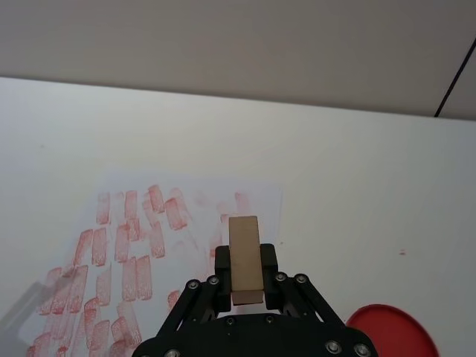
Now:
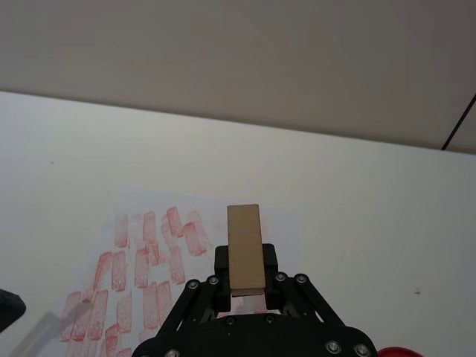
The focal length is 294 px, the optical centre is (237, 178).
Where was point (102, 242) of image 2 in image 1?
[84, 220]
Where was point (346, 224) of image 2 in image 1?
[331, 194]
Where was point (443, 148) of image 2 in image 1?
[436, 115]
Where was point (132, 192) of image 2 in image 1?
[115, 171]
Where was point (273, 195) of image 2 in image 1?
[256, 168]
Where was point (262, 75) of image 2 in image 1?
[244, 47]
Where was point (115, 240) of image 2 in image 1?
[97, 218]
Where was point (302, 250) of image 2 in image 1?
[284, 221]
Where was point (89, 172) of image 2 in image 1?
[73, 153]
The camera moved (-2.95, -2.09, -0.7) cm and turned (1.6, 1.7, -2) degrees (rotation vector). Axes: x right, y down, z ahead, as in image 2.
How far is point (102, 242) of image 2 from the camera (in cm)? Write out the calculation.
Match in image 1: (84, 220)
Lens distortion: small
Without the rotation = (84, 220) rotated by (-1.6, -1.7, 2) degrees = (71, 224)
Shift in x = 71 - 102 = -31 px
Pixels from centre = 71 - 237 = -166 px
Depth = (focal length * move right - pixels from centre * move ahead) / shift = (294 * (-2.95) - (-166) * (-0.7)) / (-31) = (-867.3 - 116.2) / (-31) = -983.5 / (-31) = 31.7 cm
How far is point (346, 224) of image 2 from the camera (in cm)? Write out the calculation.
Match in image 1: (331, 194)
Lens distortion: small
Without the rotation = (331, 194) rotated by (-1.6, -1.7, 2) degrees = (321, 205)
Shift in x = 321 - 346 = -25 px
Pixels from centre = 321 - 237 = 84 px
Depth = (focal length * move right - pixels from centre * move ahead) / shift = (294 * (-2.95) - 84 * (-0.7)) / (-25) = (-867.3 - (-58.8)) / (-25) = -808.5 / (-25) = 32.3 cm
